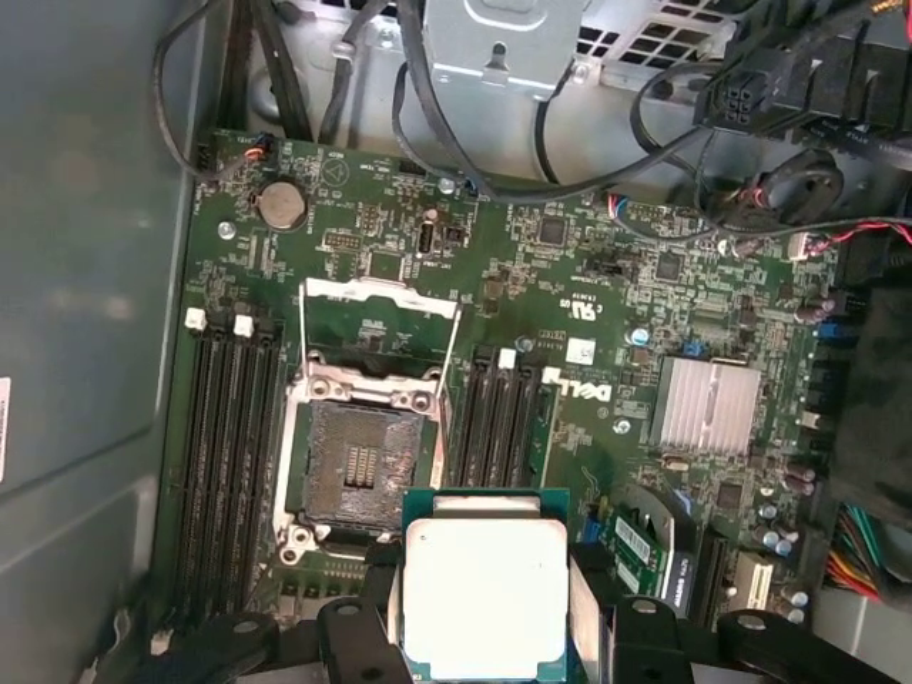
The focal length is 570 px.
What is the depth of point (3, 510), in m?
0.163
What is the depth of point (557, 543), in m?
0.145
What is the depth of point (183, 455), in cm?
26.3
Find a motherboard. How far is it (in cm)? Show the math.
Position in the image: (394, 331)
Edge pixels: (173, 381), (806, 424)
Span in pixels = sqrt((806 - 173)**2 + (424 - 381)**2) = 634 px
True span ~ 31.2 cm
Depth = focal length * true span / span in pixels = 570 * 31.2 / 634 = 28.1 cm
